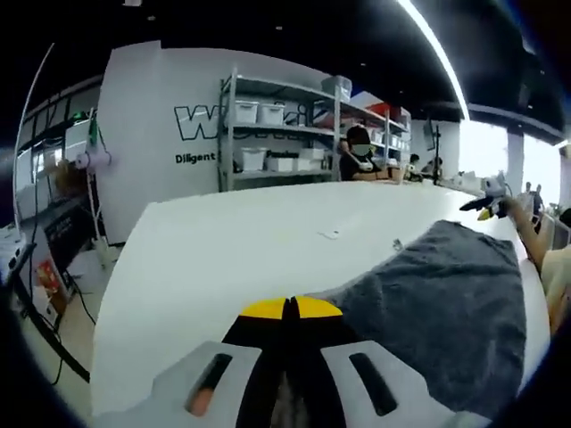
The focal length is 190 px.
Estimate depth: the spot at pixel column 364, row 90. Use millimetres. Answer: 3468 millimetres from the camera.
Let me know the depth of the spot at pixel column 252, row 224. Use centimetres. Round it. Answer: It's roughly 48 centimetres from the lens.
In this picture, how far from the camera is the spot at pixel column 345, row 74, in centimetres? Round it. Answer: 284 centimetres.
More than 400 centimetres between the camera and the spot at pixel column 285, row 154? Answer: no
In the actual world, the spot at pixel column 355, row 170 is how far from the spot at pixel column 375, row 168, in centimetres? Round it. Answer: Looks like 24 centimetres.
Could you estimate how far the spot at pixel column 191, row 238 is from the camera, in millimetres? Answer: Close to 384 millimetres.
